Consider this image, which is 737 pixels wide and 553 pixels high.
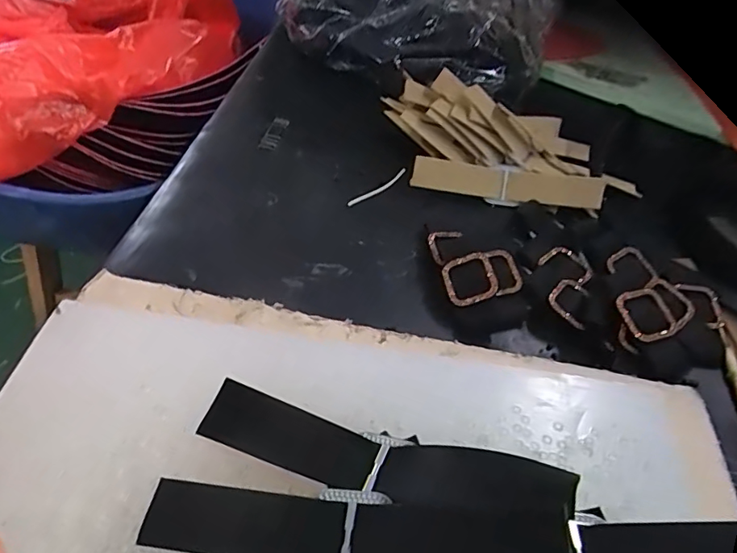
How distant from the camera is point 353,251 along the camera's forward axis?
32.5cm

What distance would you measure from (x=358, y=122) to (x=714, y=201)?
275 millimetres

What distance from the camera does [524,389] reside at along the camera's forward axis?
21.8 centimetres

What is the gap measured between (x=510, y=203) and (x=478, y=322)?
0.117m

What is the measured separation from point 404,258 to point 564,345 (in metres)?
0.106

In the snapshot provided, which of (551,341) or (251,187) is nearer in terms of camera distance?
(551,341)

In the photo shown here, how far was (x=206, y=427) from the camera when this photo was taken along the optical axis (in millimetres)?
185

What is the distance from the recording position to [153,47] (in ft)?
1.889

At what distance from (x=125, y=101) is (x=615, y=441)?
451 millimetres

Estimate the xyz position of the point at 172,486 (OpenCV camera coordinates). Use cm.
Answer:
(-6.3, 6.8, 16.9)

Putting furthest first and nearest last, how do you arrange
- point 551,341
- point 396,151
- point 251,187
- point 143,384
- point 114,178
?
point 114,178
point 396,151
point 251,187
point 551,341
point 143,384

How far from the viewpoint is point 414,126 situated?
1.291 feet

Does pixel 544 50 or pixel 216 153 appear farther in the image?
pixel 544 50

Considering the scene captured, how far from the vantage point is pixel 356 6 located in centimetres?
43.7

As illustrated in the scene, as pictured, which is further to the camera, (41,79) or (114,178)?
(114,178)

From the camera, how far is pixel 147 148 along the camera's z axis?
46.7 cm

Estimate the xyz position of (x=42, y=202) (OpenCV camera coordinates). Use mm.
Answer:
(-249, -56, 402)

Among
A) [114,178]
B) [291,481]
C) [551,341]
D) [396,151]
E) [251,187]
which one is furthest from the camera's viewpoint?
[114,178]

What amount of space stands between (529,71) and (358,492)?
1.464 feet

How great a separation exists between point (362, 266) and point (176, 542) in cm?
19.0

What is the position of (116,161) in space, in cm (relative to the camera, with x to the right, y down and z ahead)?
(-22.5, -10.3, 47.1)

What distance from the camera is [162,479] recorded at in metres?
0.171

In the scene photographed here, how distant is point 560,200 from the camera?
1.210 feet
